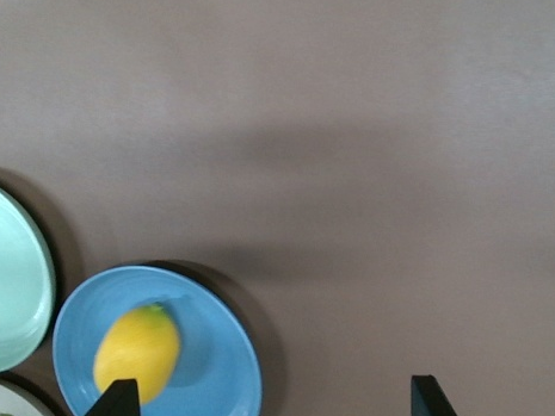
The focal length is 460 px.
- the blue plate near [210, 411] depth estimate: 416 millimeters
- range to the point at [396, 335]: 367 millimeters
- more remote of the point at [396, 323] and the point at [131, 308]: the point at [131, 308]
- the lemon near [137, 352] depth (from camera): 368 millimeters
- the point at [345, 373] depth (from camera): 386 millimeters
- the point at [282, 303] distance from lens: 390 millimeters
